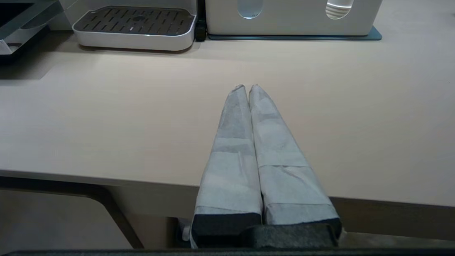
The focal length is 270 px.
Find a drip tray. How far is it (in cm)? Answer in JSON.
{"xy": [110, 26], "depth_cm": 42.6}
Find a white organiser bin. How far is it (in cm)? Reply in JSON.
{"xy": [293, 15], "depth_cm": 43.3}
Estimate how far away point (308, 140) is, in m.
0.303
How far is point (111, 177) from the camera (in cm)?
26.7
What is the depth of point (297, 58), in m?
0.418
